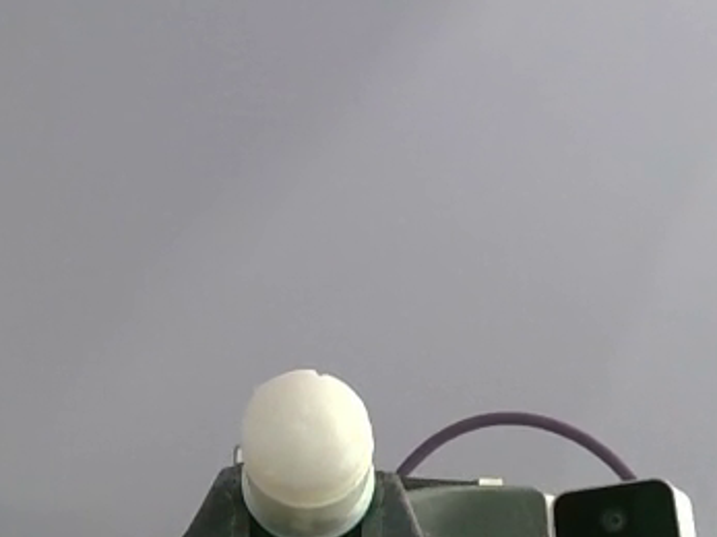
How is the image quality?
The image is somewhat soft and low in detail, with dull, even lighting.
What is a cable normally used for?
A cable normally carries power or data between devices.
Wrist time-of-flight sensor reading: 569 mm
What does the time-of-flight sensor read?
569 mm
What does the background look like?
It is a plain, smooth grey surface with nothing on it.
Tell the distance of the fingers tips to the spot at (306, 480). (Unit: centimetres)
~4.7 centimetres
